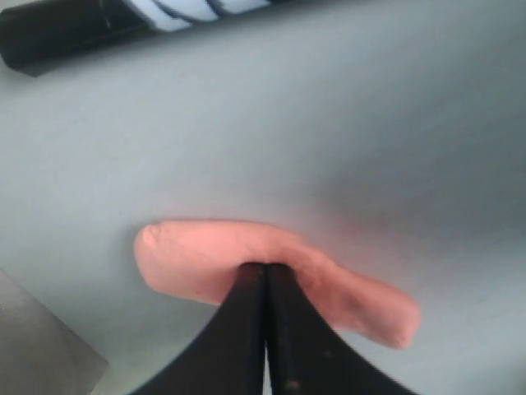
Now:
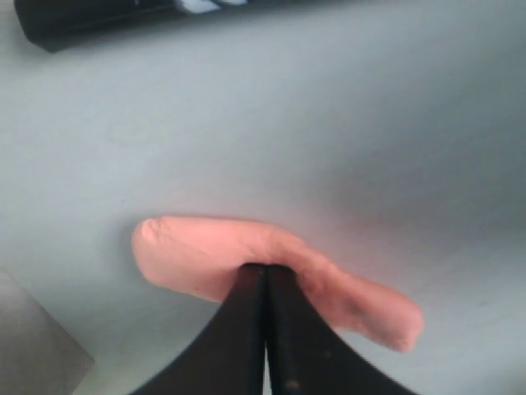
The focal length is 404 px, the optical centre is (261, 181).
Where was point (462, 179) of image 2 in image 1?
[487, 189]
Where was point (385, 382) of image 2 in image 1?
on the gripper
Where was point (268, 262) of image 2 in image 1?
moved
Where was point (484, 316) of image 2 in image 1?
[514, 333]
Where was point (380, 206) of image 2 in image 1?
[391, 223]
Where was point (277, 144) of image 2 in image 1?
[267, 159]
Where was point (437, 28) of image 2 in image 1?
[453, 14]
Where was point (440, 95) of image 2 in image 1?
[458, 95]
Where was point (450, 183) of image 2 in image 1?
[473, 194]
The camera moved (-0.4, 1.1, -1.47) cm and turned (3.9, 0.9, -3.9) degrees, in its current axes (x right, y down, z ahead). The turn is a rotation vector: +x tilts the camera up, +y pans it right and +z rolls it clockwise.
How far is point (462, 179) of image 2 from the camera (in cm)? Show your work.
Match in image 1: (487, 189)
Lens distortion: small
Without the rotation = (487, 189) rotated by (-3.9, -0.9, 3.9) degrees = (478, 231)
Disparity in y = 231 - 179 = 52 px
Pixels from centre = 231 - 181 = 50 px
Depth = (focal length * move down - pixels from centre * move ahead) / disparity = (404 * 1.1 - 50 * (-1.47)) / 52 = (444.4 - (-73.5)) / 52 = 517.9 / 52 = 10.0 cm
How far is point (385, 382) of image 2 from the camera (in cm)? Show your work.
Match in image 1: it moves with the camera, so can't triangulate
Depth by eye ≈ 6.4 cm
